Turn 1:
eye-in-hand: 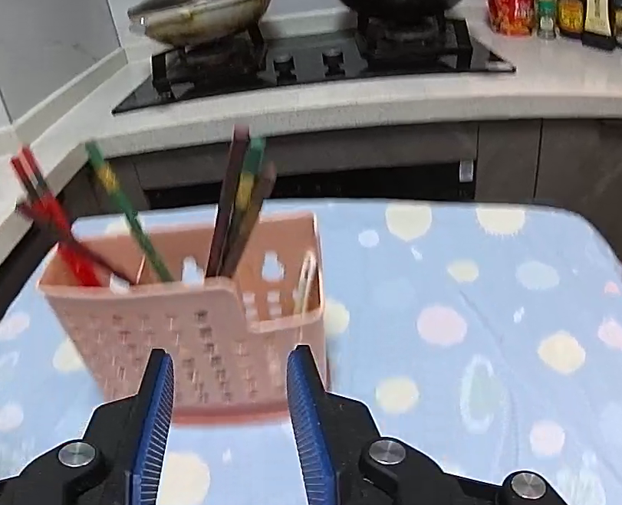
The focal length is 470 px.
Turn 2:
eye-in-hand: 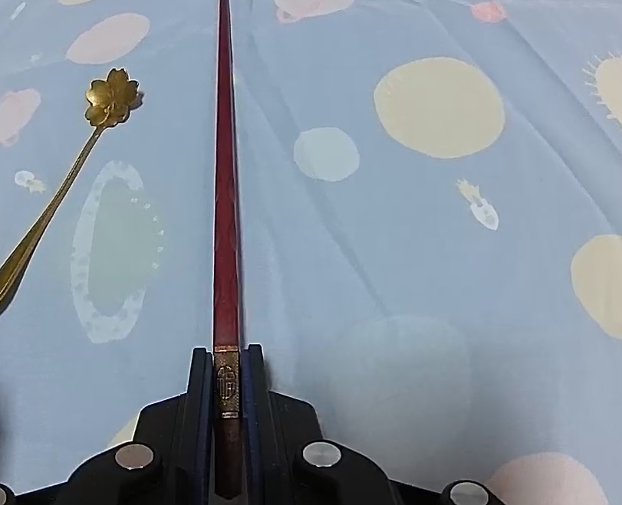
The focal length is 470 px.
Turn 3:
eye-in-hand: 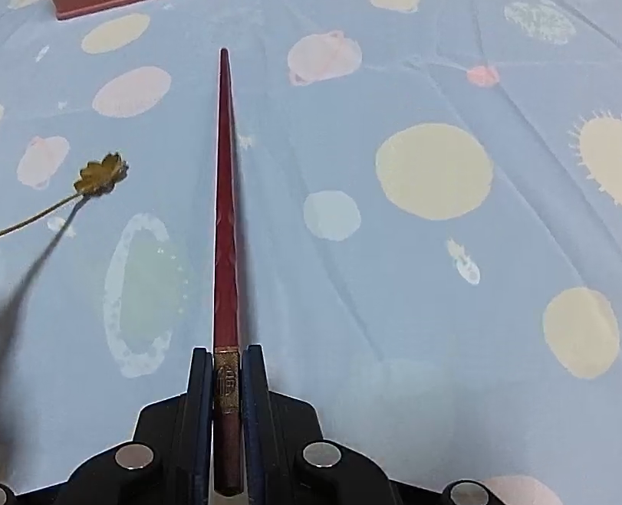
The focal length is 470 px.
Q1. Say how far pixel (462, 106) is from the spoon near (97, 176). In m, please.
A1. 0.180

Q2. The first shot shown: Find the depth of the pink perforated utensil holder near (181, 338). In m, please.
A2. 0.293

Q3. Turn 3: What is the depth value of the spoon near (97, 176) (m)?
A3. 0.208

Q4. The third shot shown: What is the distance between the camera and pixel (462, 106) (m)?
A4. 0.219

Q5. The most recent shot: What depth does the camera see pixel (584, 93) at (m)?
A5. 0.221

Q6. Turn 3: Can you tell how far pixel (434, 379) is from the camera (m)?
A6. 0.153

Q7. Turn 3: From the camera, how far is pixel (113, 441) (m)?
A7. 0.147

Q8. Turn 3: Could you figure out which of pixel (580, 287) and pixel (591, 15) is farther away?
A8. pixel (591, 15)

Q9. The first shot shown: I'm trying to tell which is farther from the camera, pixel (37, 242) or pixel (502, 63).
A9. pixel (502, 63)

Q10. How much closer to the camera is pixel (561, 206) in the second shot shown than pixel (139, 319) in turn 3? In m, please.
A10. 0.025

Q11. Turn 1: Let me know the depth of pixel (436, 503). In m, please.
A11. 0.068

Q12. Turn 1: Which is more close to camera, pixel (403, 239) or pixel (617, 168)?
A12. pixel (403, 239)

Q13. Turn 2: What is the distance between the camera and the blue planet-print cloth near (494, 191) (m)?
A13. 0.153

